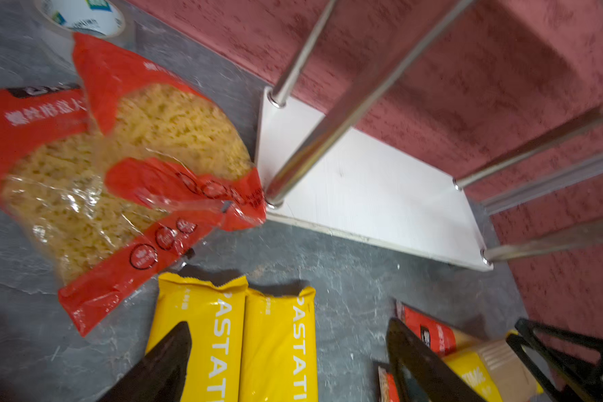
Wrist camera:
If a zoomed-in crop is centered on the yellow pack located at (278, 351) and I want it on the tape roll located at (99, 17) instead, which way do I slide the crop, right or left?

Left

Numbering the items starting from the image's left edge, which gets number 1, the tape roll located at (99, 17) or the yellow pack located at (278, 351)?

The tape roll

